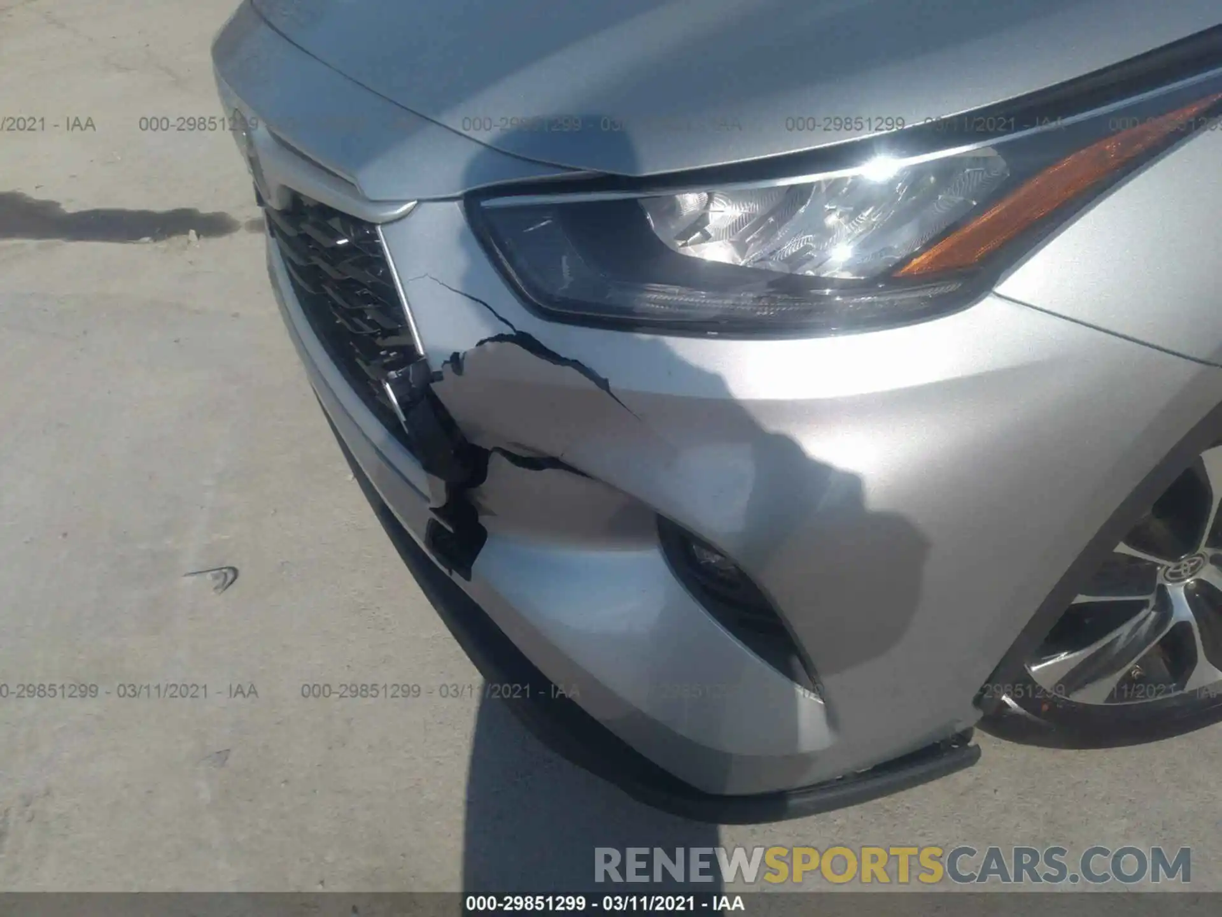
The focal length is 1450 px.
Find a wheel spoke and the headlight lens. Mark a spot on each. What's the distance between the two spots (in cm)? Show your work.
Wheel spoke: at (1111, 598), depth ≈ 168.3 cm
Headlight lens: at (827, 216), depth ≈ 141.4 cm
Offset in the image plane ≈ 54.2 cm
Depth offset = 168.3 - 141.4 = 26.9 cm
Distance = sqrt(offset in the image plane^2 + depth offset^2) = sqrt(54.2^2 + 26.9^2) = 60.5 cm
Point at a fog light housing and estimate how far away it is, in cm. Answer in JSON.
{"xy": [734, 602], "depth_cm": 147.4}
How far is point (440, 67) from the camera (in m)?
1.600
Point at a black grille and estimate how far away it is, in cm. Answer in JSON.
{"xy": [347, 297], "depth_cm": 172.2}
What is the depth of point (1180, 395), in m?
1.405
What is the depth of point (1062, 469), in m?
1.407
